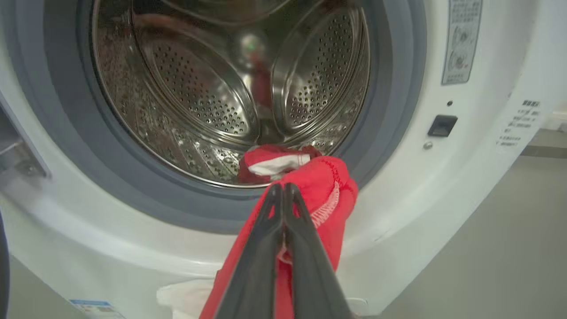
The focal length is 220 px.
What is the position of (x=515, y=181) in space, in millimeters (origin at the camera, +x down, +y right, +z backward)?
(49, 1128, -992)

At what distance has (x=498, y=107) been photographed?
0.598 feet

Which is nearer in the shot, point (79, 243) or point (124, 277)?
point (79, 243)

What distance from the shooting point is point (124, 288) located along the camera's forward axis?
331 mm

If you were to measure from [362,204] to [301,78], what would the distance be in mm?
361

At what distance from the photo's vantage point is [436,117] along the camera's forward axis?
20.1 centimetres

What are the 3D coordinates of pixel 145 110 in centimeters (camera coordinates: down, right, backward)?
(-13.3, -30.0, -45.8)

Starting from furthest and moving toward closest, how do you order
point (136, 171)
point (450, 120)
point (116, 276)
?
point (116, 276) → point (136, 171) → point (450, 120)

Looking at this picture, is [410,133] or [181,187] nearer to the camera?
[410,133]

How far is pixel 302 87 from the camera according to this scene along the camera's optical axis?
1.721ft

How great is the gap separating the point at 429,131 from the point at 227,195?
10.38 inches

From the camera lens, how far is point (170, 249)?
30.0 centimetres

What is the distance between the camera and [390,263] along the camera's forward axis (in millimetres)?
332

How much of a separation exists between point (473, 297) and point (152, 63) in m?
1.002

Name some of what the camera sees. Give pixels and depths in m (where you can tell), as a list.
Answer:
- steel drum (199, 88): 0.530 m
- red cloth (330, 190)

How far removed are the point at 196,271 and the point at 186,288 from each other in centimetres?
4.7

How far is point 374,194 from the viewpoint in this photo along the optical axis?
0.261 meters

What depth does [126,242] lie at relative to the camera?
28.1 cm
